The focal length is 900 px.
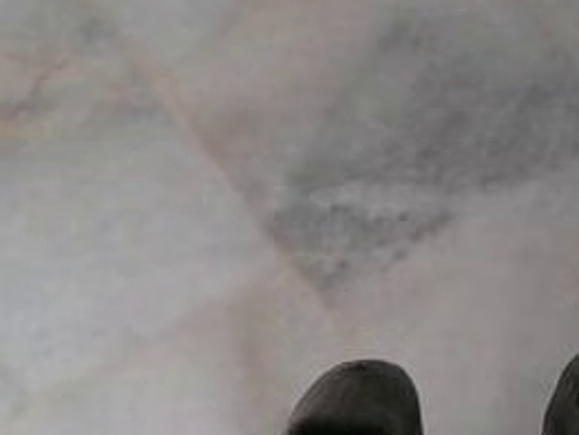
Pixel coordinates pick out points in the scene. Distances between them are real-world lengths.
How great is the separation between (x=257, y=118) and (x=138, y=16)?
0.127 meters

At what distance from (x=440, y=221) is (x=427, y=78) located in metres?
0.107

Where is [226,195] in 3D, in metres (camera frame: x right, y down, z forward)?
(-0.046, -0.015, 0.712)

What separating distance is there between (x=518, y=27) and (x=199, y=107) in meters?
0.249

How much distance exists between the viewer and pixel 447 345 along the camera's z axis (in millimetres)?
652

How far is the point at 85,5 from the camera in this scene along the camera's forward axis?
0.761 meters

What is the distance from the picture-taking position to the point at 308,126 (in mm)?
699

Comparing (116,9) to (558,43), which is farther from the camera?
(116,9)

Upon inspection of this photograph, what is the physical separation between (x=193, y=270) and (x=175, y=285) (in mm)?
19

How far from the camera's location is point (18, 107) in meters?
0.769

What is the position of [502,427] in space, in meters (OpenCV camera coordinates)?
(0.155, 0.153, 0.633)

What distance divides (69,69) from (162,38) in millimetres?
80

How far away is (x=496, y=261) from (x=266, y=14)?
258 mm

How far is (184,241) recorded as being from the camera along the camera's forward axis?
28.26 inches

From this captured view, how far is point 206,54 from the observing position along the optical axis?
2.387ft

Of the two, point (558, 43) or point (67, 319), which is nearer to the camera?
point (558, 43)

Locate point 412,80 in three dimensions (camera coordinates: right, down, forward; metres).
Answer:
(0.092, -0.101, 0.680)

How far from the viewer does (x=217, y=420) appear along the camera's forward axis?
0.697 meters

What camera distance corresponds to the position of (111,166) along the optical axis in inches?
29.16

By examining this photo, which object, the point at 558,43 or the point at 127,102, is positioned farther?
the point at 127,102

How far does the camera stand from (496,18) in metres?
0.667
